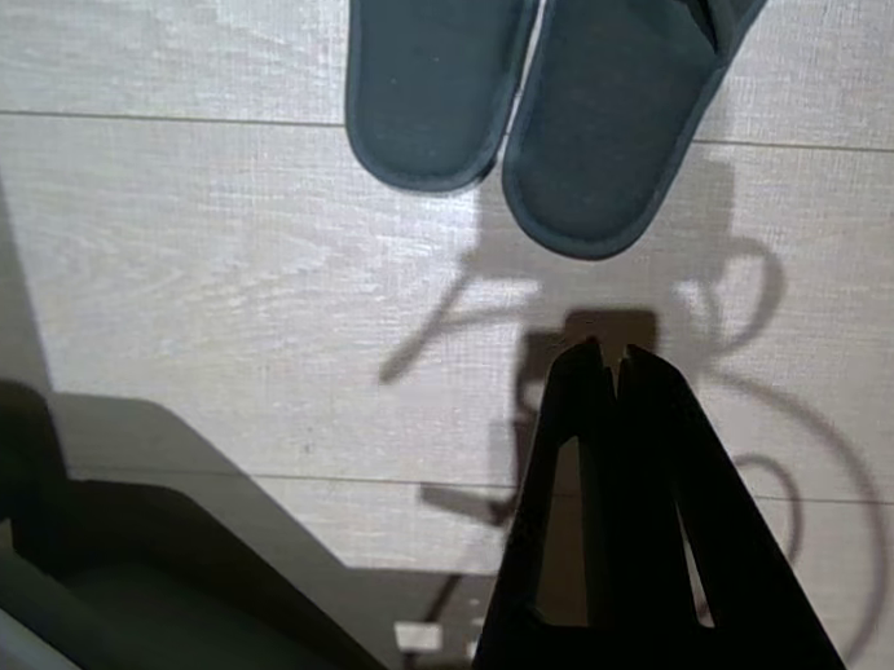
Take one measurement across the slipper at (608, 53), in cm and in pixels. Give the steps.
True size ≈ 8.9 cm
Edges: (542, 18), (706, 106)
Size in the image = √((706 - 542)² + (106 - 18)²) = 186 px
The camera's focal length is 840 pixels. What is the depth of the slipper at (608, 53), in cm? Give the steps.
Distance = focal length × true size / size in the image = 840 × 8.9 / 186 = 40.2 cm
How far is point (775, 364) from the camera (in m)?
0.463
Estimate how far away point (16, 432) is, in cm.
48.0
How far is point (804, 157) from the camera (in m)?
0.427
